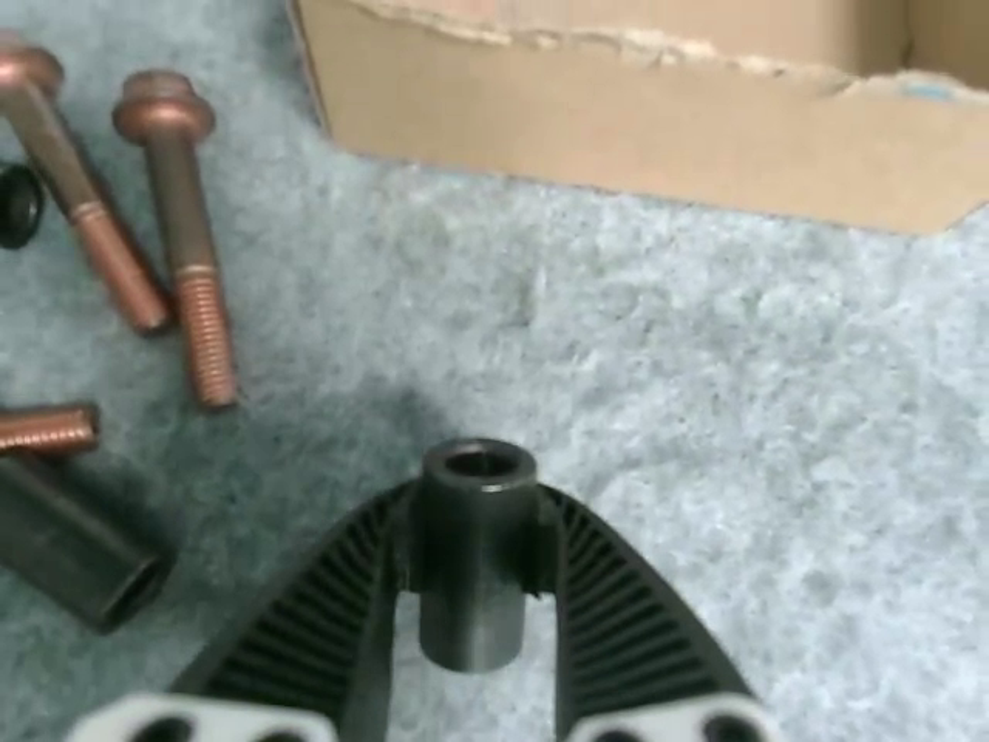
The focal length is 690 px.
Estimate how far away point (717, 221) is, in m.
0.165
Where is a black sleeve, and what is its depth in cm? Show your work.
Pixel: (472, 580)
Edge pixels: (479, 439), (479, 671)
Span in the image = 671 - 439 = 232 px
Actual span: about 3.8 cm
Depth = focal length * actual span / span in the image = 690 * 3.8 / 232 = 11.3 cm
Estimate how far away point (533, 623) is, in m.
0.136
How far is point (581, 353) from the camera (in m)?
0.152
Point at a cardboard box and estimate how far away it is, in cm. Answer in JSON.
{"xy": [618, 132], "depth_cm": 13.9}
